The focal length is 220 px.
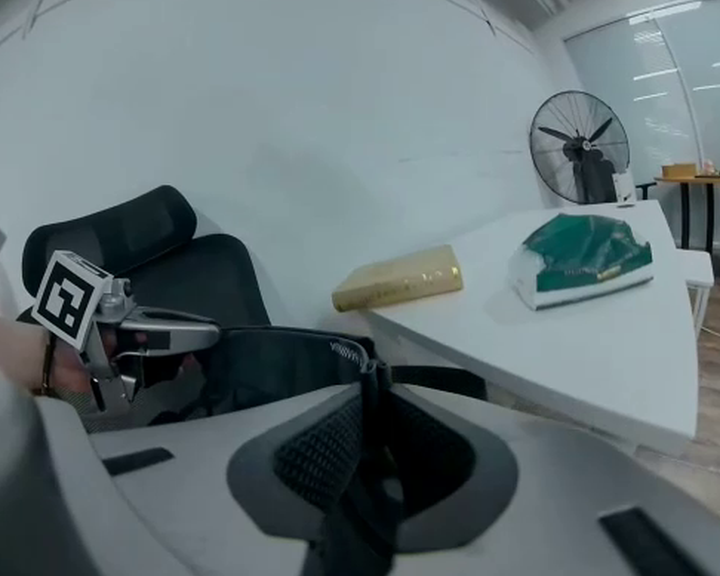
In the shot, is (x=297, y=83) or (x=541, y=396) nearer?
(x=541, y=396)

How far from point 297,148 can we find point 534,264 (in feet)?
2.03

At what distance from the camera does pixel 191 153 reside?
1.437 ft

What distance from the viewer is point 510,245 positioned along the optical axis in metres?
0.48

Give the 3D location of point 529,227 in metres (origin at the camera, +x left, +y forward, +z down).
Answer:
(-0.540, 0.587, -0.192)

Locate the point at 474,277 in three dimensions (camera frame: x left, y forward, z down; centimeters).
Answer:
(-20.6, 37.2, -1.8)

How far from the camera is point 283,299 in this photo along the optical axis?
582 mm

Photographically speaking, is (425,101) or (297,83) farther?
(425,101)

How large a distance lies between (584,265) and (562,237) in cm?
4.6

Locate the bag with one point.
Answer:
(257,357)

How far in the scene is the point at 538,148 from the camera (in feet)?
3.61

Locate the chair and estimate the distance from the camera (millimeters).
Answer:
(181, 264), 414 millimeters

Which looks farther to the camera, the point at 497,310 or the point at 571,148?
the point at 571,148

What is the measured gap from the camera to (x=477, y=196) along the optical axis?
879 millimetres

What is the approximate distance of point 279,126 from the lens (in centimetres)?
52.0

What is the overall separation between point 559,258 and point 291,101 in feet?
2.41

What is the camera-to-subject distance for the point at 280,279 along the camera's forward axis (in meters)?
0.57

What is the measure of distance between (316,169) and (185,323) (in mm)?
529

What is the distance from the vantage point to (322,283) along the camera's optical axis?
2.046ft
